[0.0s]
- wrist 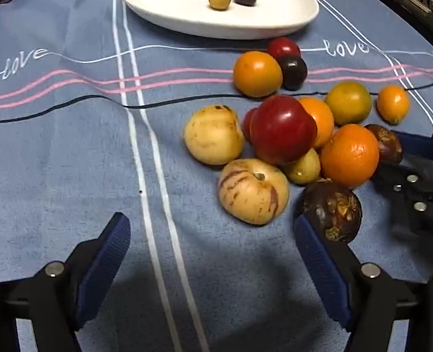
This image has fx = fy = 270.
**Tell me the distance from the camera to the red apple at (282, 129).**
Its depth is about 5.4 inches.

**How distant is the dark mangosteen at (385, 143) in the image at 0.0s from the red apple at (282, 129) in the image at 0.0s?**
roughly 3.7 inches

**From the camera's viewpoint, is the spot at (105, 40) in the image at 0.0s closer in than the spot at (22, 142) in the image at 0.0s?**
no

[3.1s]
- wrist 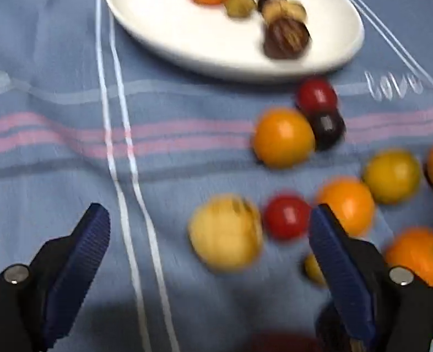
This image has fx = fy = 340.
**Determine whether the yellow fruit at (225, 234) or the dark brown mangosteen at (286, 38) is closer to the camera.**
The yellow fruit is closer to the camera.

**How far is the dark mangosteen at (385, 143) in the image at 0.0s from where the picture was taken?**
The depth is 6.7 inches.

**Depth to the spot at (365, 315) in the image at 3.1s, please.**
Close to 2.8 inches.

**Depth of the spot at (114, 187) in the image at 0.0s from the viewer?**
Maybe 6.3 inches.

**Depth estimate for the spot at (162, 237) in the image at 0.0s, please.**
Depth: 5.8 inches.

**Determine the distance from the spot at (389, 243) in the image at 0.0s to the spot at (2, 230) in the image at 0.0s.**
Approximately 10.2 inches.

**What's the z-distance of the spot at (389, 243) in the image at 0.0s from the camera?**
Maybe 6.2 inches.

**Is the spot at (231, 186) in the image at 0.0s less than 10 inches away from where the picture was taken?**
yes

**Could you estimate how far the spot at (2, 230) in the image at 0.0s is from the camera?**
That's 5.2 inches.

